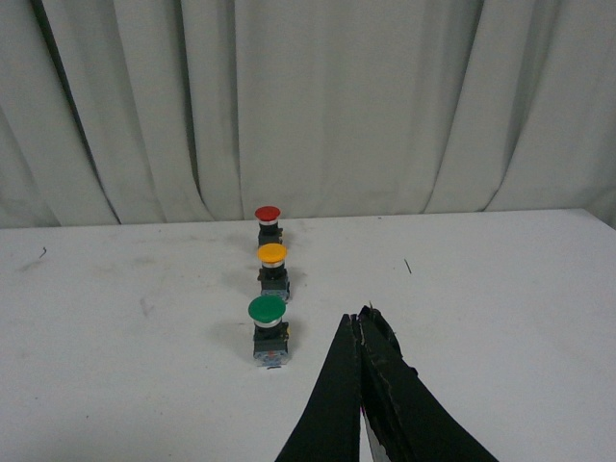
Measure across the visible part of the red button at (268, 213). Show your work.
True size: about 3.6 cm
Endpoints: (255, 213), (279, 213)
Apparent size = 279 - 255 = 24 px
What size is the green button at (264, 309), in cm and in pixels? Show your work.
True size: about 3.7 cm
Endpoints: (248, 309), (285, 309)
Apparent size = 285 - 248 = 37 px
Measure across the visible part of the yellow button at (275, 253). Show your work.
True size: about 3.6 cm
Endpoints: (257, 253), (286, 253)
Apparent size = 286 - 257 = 29 px
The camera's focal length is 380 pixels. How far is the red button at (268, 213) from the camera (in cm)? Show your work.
Depth = focal length * true size / apparent size = 380 * 3.6 / 24 = 57.0 cm
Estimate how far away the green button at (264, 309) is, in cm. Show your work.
Depth = focal length * true size / apparent size = 380 * 3.7 / 37 = 38.0 cm
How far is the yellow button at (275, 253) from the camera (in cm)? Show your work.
Depth = focal length * true size / apparent size = 380 * 3.6 / 29 = 47.2 cm
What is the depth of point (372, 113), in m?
0.591
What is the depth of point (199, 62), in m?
0.533
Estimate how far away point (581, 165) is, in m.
0.664
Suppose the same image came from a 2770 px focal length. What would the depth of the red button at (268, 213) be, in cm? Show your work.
Depth = focal length * true size / apparent size = 2770 * 3.6 / 24 = 415.5 cm
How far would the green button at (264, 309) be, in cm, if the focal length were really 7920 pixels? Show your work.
Depth = focal length * true size / apparent size = 7920 * 3.7 / 37 = 792.0 cm
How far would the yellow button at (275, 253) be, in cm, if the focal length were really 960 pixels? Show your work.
Depth = focal length * true size / apparent size = 960 * 3.6 / 29 = 119.2 cm
